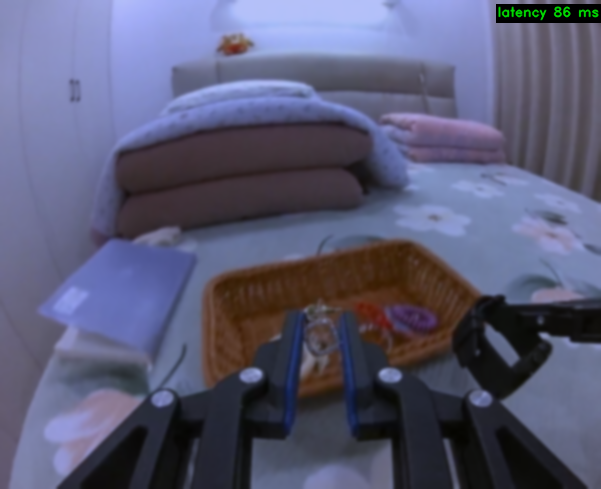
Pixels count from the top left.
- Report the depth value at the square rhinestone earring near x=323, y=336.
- About 11.8 cm.
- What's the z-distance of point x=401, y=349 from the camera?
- About 22.6 cm.
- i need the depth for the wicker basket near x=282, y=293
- About 36.6 cm.
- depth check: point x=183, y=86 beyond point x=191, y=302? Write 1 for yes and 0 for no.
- 1
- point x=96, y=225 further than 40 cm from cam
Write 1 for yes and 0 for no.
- 1
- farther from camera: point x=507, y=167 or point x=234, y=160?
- Point x=507, y=167.
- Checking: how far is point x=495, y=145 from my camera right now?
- About 123.0 cm.
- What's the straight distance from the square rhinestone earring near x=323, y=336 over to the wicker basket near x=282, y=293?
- About 25.1 cm.
